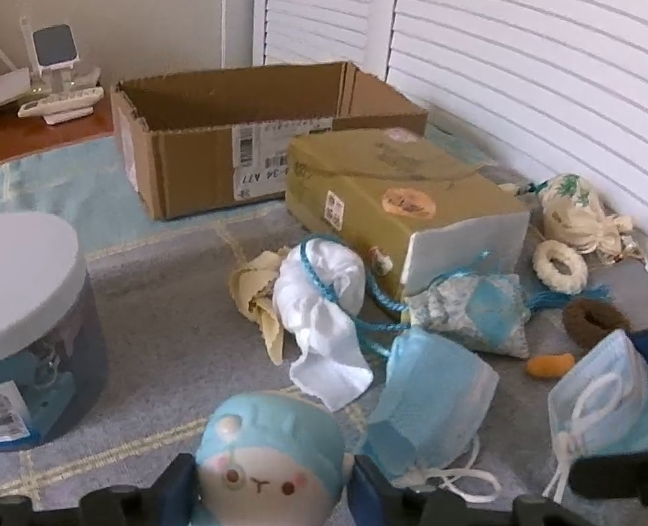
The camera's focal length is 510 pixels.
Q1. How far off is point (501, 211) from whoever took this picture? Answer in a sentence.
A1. It's 27.5 cm away.

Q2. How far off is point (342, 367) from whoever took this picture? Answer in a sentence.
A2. It's 23.0 cm away.

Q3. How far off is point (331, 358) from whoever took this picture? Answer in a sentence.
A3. It's 22.6 cm away.

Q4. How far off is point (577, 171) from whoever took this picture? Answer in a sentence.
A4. It's 44.0 cm away.

